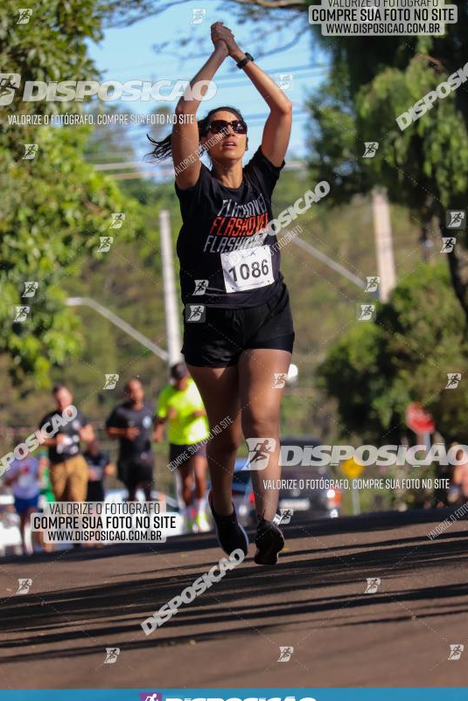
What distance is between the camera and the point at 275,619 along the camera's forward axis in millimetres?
5249

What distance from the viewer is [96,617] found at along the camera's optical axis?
5.83 metres

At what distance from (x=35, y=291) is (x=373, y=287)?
5384 mm

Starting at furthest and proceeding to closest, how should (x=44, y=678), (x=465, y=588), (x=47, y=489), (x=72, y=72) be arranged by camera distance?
(x=47, y=489)
(x=72, y=72)
(x=465, y=588)
(x=44, y=678)

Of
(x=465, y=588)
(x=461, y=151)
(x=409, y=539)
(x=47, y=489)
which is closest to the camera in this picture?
(x=465, y=588)

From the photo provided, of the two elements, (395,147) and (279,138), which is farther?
(395,147)

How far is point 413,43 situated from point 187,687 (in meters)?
10.4

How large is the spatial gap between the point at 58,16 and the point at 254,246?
633cm

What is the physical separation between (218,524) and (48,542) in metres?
5.81

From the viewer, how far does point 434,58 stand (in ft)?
45.6

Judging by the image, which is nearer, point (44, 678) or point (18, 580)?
point (44, 678)

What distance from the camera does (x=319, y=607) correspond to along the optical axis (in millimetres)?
5440

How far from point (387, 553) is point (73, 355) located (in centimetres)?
1277

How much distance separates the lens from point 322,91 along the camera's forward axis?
1030 inches

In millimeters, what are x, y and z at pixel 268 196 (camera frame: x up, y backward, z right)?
(707, -6307, 156)

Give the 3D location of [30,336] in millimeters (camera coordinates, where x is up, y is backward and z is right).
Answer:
(188, -17935, -2649)

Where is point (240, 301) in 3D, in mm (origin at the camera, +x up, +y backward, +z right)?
(220, -6147, 31)

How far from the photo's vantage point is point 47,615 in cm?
604

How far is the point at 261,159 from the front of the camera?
6.38 m

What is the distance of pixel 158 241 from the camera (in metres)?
56.7

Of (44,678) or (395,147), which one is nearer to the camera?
(44,678)

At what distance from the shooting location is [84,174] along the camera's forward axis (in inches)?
589

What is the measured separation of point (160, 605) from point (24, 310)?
8.82 m
